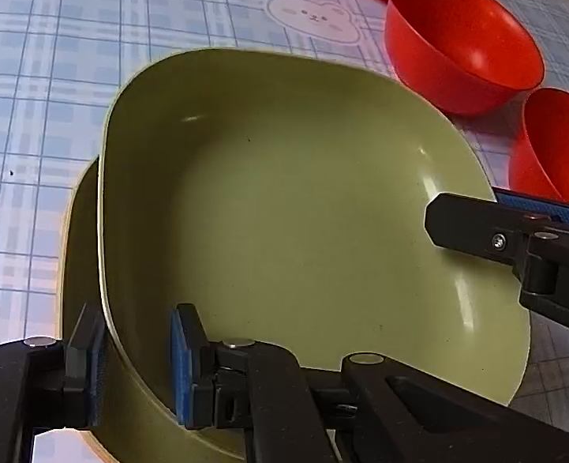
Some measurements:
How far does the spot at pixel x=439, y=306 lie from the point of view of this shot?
8.4 inches.
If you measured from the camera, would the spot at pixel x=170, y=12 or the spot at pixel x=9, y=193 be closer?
The spot at pixel x=9, y=193.
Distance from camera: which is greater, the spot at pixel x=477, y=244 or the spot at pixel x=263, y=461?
The spot at pixel x=477, y=244.
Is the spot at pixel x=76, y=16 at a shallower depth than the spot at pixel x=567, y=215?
No.
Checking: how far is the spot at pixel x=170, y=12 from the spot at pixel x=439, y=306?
9.3 inches.
